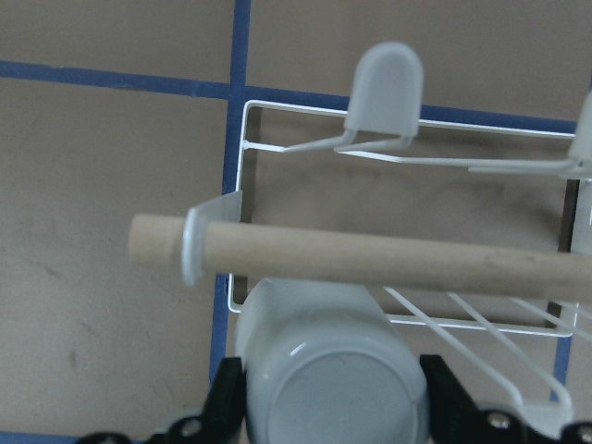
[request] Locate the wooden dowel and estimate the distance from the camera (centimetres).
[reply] [388, 259], 11 centimetres
